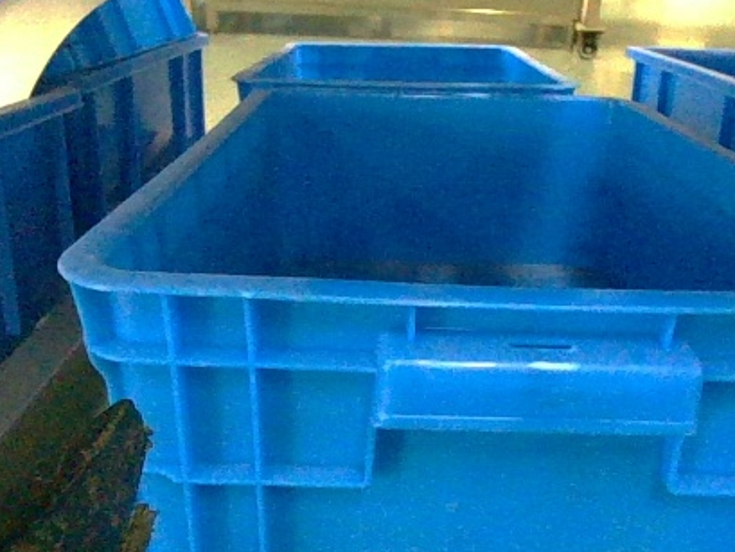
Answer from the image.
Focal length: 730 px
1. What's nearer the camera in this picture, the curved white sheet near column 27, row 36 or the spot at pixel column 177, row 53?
The curved white sheet near column 27, row 36.
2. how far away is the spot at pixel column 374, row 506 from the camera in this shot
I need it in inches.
10.5 in.
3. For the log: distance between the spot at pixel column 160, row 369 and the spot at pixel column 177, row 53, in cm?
72.7 cm.
